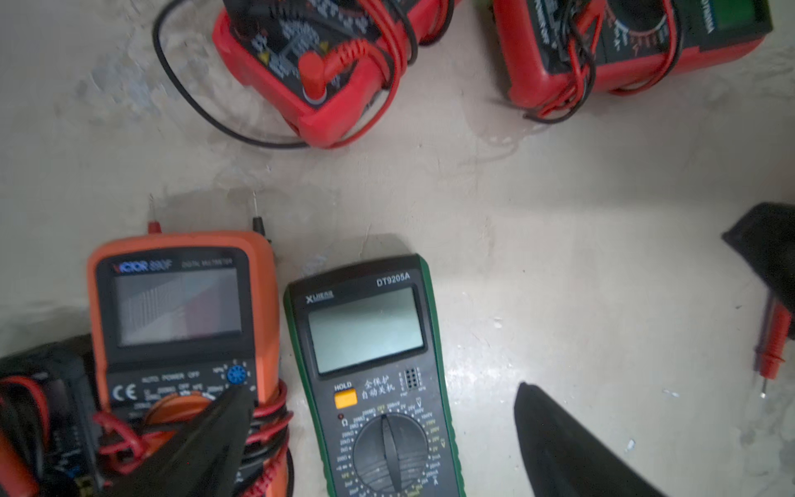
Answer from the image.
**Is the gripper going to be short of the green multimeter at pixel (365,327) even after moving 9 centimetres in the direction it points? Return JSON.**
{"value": false}

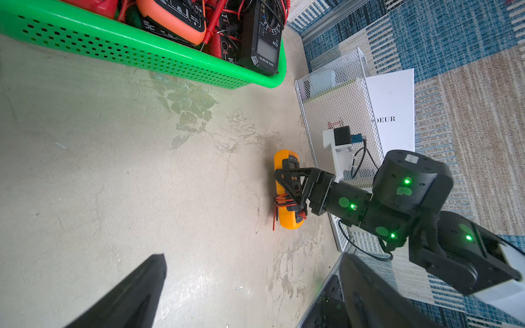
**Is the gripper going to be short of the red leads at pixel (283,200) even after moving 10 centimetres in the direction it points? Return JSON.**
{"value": true}

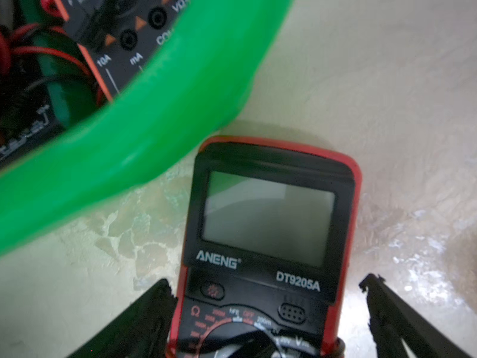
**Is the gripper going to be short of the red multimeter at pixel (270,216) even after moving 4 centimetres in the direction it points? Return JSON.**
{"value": false}

